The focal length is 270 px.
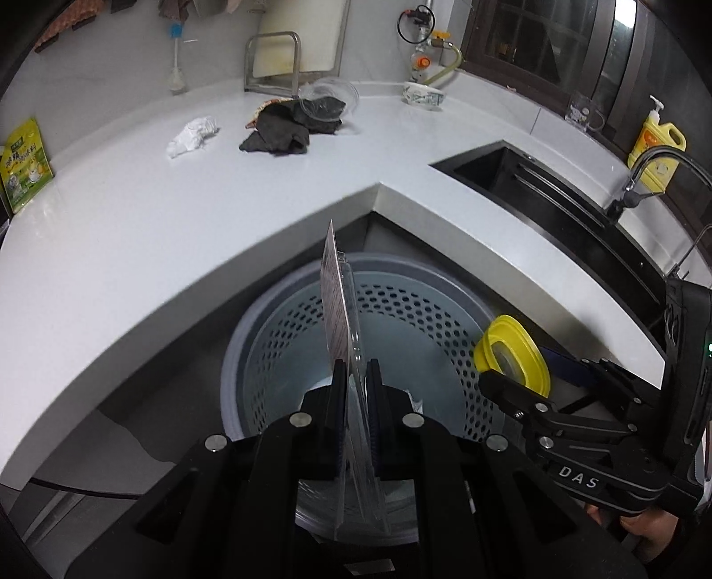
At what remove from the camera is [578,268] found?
23.3cm

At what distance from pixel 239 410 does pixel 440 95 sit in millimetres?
728

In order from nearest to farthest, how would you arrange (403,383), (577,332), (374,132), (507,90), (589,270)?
1. (577,332)
2. (589,270)
3. (374,132)
4. (403,383)
5. (507,90)

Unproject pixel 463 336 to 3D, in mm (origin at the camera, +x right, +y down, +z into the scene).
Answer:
(120, 42, 289)

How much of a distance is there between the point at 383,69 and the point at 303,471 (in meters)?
0.807

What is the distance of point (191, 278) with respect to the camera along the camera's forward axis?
0.152 m

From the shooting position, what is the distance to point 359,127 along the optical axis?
1.206 ft

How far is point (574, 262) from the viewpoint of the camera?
23.7 centimetres

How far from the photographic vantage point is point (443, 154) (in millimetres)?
347

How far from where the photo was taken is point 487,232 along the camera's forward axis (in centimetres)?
23.1

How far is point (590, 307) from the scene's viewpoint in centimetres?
19.6

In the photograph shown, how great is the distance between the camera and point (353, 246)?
32.5 centimetres

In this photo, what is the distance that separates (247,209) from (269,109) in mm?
179

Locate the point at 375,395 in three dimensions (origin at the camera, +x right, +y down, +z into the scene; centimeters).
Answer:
(0.7, 3.5, 9.3)

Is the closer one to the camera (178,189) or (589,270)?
(178,189)

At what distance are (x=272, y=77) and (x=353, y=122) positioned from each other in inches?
14.52

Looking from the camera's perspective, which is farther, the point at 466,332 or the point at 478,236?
the point at 466,332
